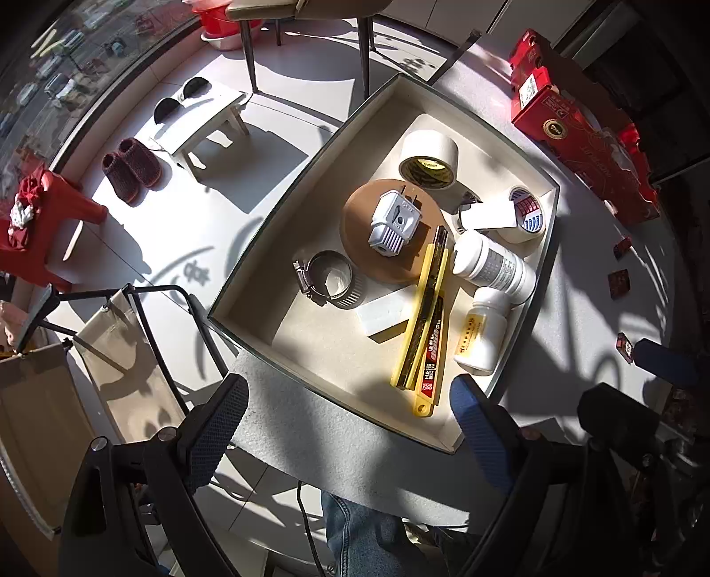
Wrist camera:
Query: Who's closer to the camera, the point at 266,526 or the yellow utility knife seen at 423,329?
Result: The yellow utility knife seen at 423,329.
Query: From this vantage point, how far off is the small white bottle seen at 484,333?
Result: About 18.5 cm.
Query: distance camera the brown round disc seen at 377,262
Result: About 19.4 cm.
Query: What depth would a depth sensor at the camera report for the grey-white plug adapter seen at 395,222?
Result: About 18.0 cm.
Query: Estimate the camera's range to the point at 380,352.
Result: About 20.7 cm.
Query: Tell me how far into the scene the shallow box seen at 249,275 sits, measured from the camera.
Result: About 19.8 cm.
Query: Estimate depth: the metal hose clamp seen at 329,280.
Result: About 20.7 cm.
